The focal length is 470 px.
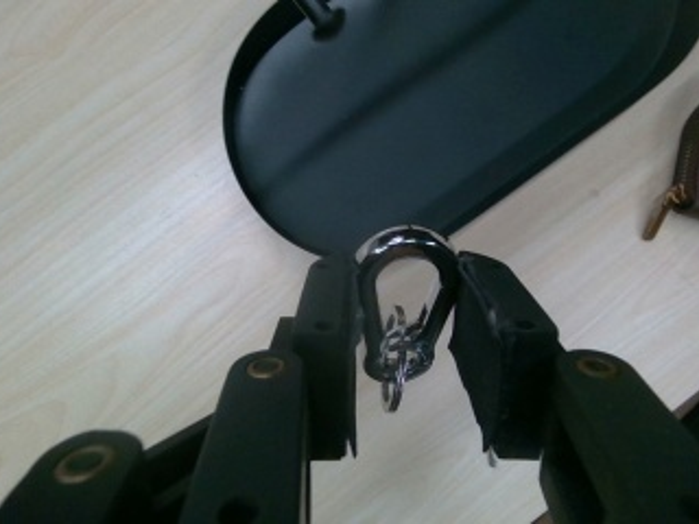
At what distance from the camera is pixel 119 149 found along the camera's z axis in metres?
0.27

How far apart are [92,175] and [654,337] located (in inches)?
14.12

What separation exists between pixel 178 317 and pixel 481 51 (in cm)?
23.9

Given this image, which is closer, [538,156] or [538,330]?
[538,330]

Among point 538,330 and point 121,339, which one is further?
point 121,339

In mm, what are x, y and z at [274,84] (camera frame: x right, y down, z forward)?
(-43, -102, 271)

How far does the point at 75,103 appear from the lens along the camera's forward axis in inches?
10.51

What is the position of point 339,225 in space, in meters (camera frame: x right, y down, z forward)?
(-0.006, -0.021, 0.282)

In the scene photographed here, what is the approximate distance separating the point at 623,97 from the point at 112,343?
34.1 cm

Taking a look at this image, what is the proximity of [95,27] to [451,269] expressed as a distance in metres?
0.27

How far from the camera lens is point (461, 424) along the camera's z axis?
0.979ft

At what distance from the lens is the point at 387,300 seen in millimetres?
289

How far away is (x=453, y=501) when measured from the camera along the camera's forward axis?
303mm

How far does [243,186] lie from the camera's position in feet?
0.90

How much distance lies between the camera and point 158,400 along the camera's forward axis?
0.938 feet

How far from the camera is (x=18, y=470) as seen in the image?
11.23 inches
